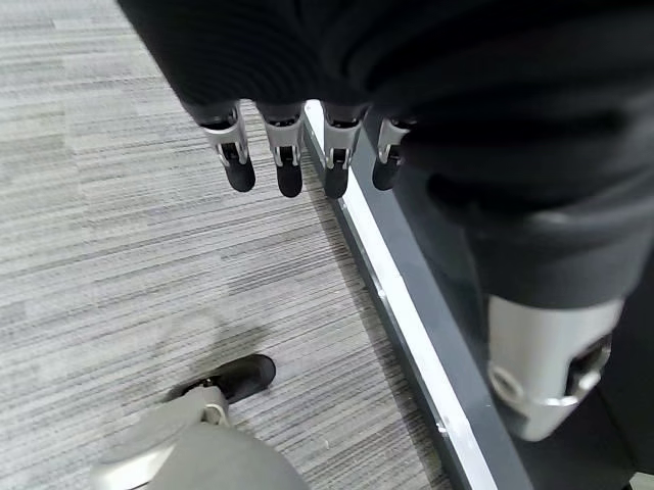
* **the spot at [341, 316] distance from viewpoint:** 26.1 in
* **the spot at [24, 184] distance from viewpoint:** 22.3 in
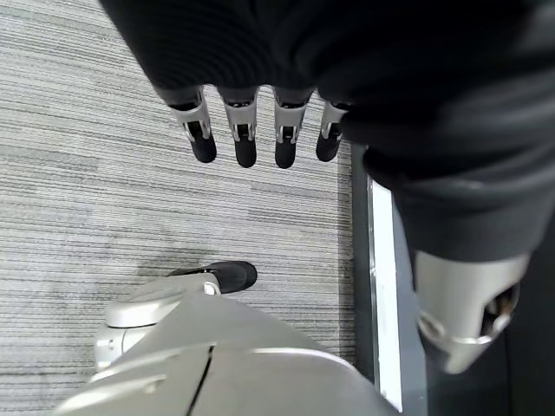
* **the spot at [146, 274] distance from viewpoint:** 21.3 in
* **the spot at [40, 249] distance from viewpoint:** 19.4 in
